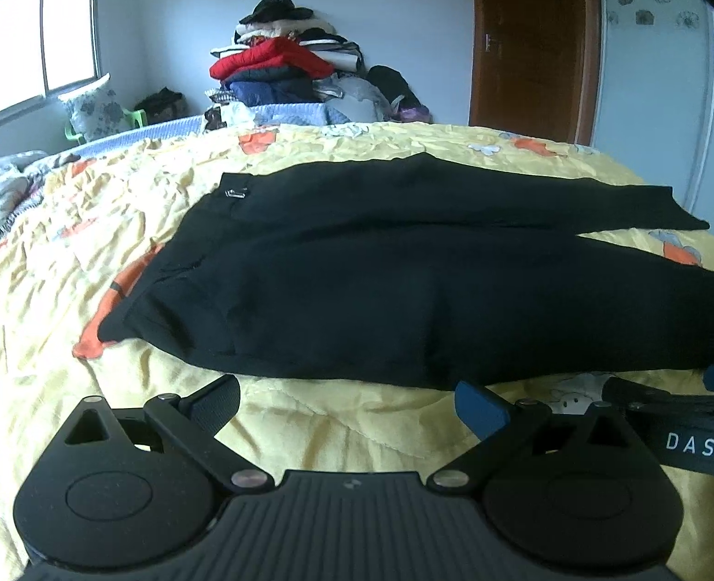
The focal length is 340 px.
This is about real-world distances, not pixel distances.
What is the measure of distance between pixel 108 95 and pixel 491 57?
258.5 cm

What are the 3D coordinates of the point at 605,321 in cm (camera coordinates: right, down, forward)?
(17.9, 2.1, 19.8)

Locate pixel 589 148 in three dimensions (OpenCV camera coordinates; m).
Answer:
(0.564, -0.348, 0.640)

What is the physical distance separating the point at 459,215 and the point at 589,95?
150.7 cm

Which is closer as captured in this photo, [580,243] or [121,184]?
[580,243]

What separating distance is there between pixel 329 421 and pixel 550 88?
2.712 meters

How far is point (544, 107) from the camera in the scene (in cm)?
198.4

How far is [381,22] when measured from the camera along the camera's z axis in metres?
1.845

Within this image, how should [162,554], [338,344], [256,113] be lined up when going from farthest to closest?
[256,113], [338,344], [162,554]

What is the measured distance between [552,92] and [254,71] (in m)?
2.026

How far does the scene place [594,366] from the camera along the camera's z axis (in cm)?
18.4

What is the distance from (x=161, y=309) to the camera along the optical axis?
21.3 centimetres

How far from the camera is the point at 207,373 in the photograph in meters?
0.195

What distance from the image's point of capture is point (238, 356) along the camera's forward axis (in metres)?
0.194

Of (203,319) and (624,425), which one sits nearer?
(624,425)

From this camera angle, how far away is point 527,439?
2.82 inches

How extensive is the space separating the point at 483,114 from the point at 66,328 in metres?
2.580

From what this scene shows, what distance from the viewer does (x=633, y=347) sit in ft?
0.613

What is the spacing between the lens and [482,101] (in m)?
2.056

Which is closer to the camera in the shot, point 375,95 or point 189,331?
point 189,331

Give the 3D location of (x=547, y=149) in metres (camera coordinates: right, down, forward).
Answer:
(0.395, -0.295, 0.589)

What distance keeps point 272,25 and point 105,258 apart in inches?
79.80

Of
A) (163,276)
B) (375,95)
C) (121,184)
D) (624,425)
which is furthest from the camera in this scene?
(375,95)
